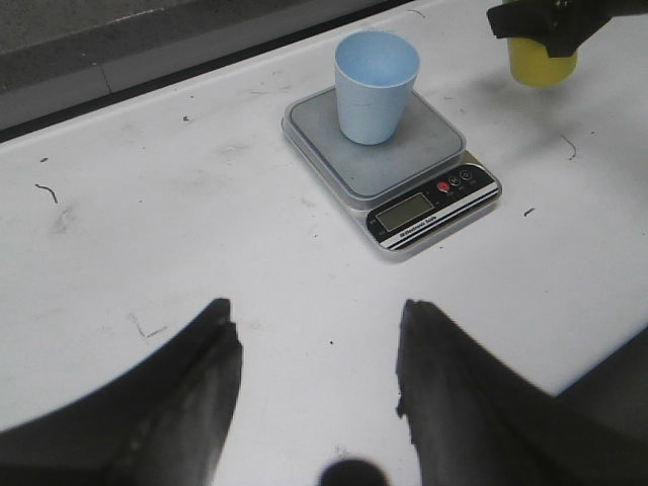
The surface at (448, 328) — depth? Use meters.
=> 0.10m.
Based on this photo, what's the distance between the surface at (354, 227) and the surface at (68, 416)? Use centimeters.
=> 41cm.
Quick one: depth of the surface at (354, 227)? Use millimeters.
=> 473mm.
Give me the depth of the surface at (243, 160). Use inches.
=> 20in.
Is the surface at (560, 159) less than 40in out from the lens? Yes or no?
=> Yes.
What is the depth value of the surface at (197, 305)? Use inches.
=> 17in.
